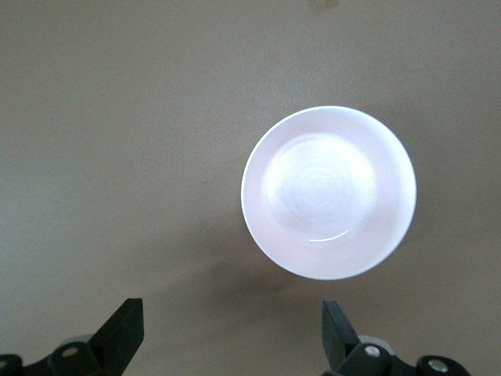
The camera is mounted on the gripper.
The lateral shift required before the jaws line up with the white bowl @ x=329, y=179 is 7 cm right.
Along the tool axis, the white bowl sits beyond the tool tip by 9 cm.
